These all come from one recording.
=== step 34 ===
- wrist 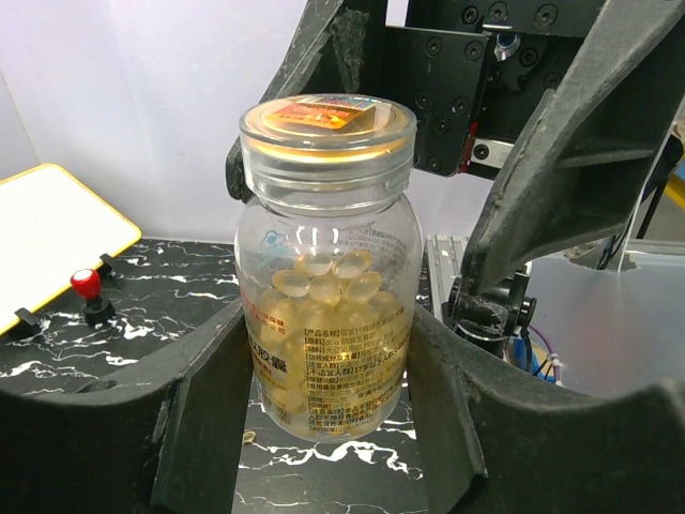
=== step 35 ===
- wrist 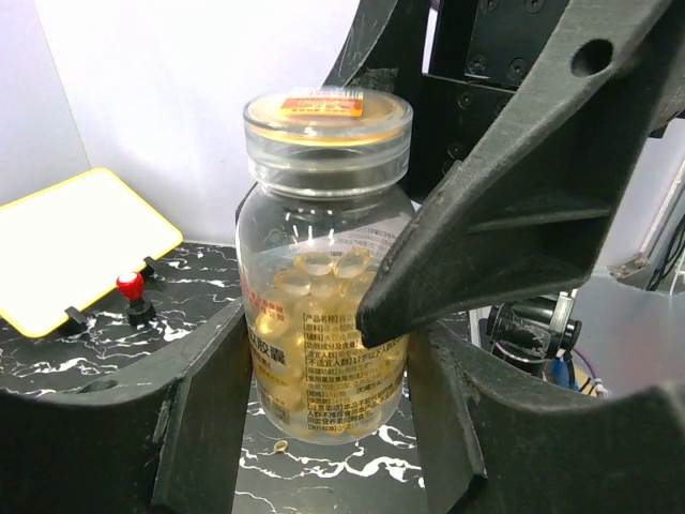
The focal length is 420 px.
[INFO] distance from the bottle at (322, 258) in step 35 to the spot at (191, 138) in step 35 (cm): 74
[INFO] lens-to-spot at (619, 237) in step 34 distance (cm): 69
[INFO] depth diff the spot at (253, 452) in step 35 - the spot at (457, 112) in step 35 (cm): 31
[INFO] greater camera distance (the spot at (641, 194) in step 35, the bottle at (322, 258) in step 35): spot at (641, 194) in step 35
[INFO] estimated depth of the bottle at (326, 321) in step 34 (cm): 10
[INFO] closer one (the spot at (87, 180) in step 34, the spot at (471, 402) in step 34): spot at (471, 402) in step 34
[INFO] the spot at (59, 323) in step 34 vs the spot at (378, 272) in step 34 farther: spot at (59, 323) in step 34
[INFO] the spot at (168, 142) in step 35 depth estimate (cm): 77
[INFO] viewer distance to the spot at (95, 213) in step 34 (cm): 73
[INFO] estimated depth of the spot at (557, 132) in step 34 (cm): 9
